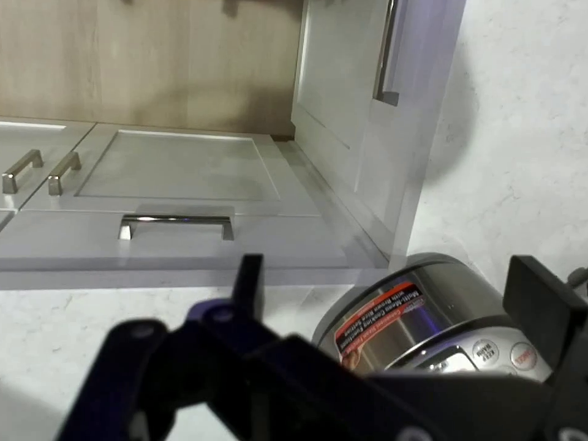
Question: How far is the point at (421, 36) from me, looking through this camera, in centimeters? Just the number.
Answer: 48.0

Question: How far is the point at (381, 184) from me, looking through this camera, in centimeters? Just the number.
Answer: 59.3

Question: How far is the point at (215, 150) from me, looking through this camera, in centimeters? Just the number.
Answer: 104.4

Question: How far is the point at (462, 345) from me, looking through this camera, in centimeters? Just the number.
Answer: 36.0

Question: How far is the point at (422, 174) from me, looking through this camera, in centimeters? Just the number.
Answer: 46.5

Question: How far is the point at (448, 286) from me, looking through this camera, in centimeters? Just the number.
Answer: 42.2

